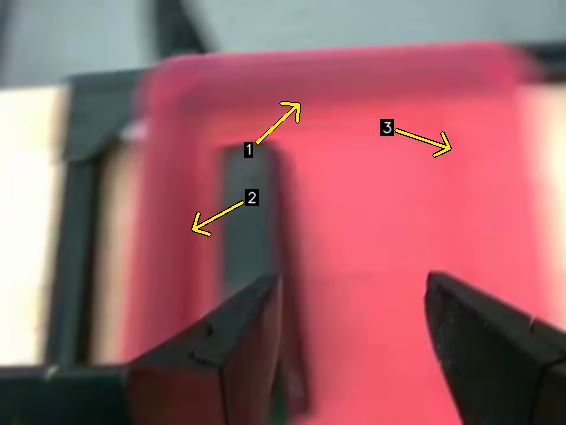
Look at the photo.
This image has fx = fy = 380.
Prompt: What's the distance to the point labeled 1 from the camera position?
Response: 23.5 cm

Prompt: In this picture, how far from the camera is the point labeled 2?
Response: 22.1 cm

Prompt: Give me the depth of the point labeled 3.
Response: 22.9 cm

